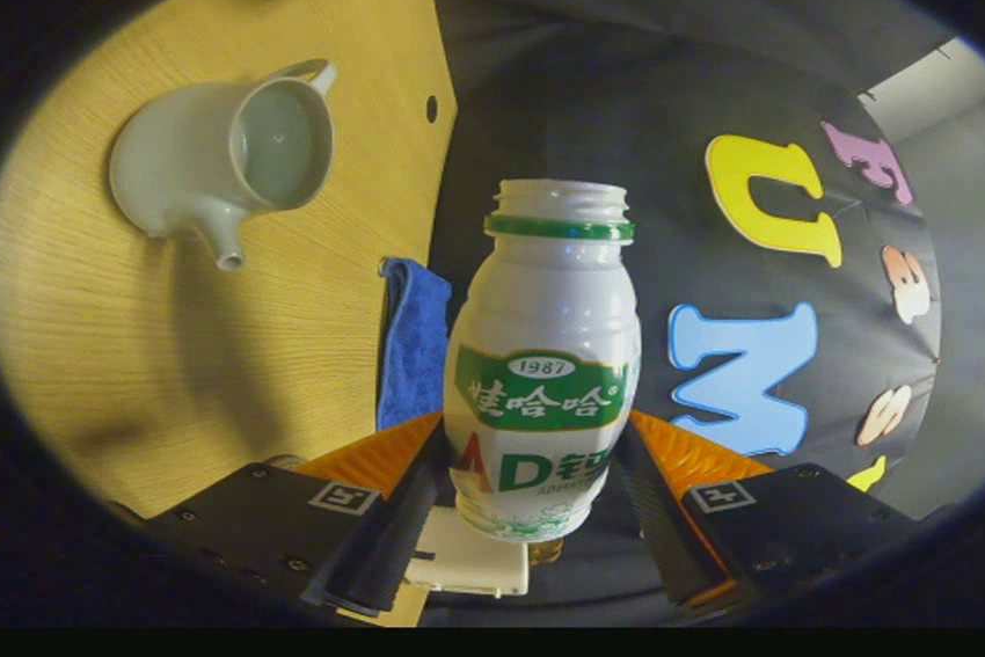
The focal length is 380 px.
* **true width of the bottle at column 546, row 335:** 5.4 cm
